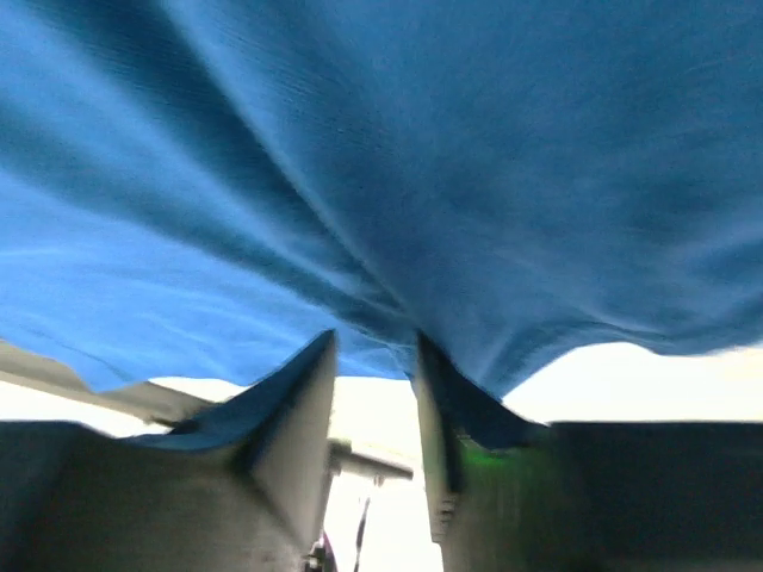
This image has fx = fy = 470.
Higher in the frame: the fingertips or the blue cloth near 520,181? The blue cloth near 520,181 is higher in the frame.
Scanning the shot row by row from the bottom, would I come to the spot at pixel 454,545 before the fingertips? Yes.
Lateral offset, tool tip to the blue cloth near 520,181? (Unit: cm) Something like 3.1 cm right.
